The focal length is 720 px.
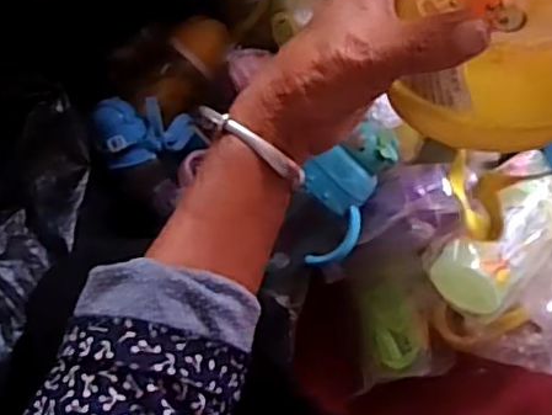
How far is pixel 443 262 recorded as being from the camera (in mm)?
667

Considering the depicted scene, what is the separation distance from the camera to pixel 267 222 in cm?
34.6

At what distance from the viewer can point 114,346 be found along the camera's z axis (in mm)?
309

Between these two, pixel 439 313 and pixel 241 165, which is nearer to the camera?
pixel 241 165

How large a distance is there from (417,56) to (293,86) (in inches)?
2.19

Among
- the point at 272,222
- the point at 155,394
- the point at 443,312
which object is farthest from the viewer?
the point at 443,312

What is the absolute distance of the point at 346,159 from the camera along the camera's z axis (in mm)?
659

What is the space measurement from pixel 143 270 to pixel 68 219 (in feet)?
0.854

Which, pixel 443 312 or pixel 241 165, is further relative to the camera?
pixel 443 312

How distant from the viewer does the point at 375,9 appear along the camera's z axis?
322 mm

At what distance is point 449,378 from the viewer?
780 millimetres

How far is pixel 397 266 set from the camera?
2.416 ft

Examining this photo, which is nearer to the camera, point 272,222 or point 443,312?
point 272,222

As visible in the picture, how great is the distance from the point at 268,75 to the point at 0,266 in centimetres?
28.5

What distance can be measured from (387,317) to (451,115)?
44.0 centimetres

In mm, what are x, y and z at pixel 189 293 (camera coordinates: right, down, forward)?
(-39, 39, 316)

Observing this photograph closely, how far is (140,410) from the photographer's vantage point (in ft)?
0.995

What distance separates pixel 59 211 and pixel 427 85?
1.106ft

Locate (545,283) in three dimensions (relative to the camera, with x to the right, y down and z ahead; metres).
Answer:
(0.258, 0.076, 0.711)

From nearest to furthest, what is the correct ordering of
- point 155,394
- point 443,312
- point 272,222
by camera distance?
point 155,394 → point 272,222 → point 443,312

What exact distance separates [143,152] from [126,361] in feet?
1.467

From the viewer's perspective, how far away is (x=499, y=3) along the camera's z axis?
0.286 meters

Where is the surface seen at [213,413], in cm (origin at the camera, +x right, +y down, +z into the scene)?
(-2.9, 9.6, 32.5)
